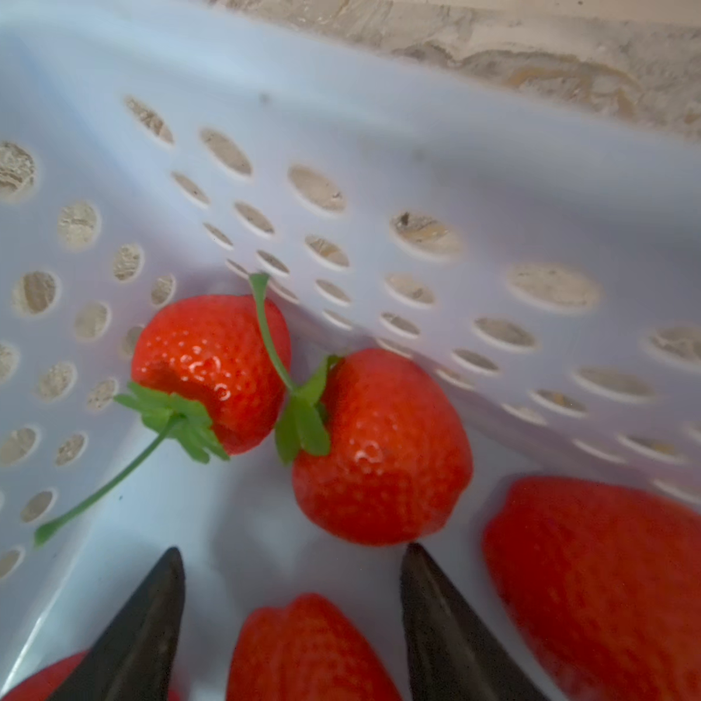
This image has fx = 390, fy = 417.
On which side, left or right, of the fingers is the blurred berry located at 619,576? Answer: Right, no doubt.
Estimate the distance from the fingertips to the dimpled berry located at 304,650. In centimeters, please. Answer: The fingertips are 1.6 cm from the dimpled berry located at 304,650.
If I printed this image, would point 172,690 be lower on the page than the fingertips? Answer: Yes.
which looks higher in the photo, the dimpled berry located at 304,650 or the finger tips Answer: In the photo, the finger tips appear higher than the dimpled berry located at 304,650.
